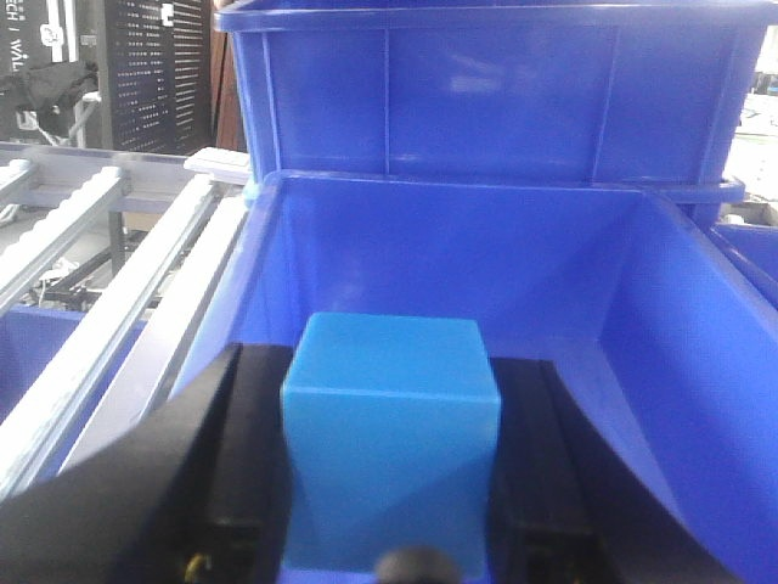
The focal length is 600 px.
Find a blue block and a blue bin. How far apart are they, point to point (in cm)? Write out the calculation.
Blue block: pixel (389, 444), depth ≈ 9.7 cm
Blue bin: pixel (512, 262), depth ≈ 55.9 cm
Offset in the image plane ≈ 13.0 cm
Depth offset = 55.9 - 9.7 = 46.2 cm
Straight-line distance = √(offset in the image plane² + depth offset²) = √(13.0² + 46.2²) = 48.0 cm
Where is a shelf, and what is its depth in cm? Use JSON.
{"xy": [147, 181], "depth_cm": 97.6}
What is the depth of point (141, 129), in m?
2.301
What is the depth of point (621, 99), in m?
0.503
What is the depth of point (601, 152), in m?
0.528
